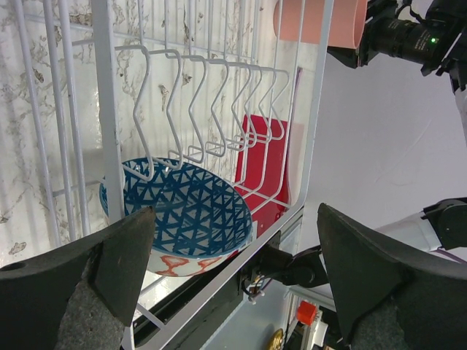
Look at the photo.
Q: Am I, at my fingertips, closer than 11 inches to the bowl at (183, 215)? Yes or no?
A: yes
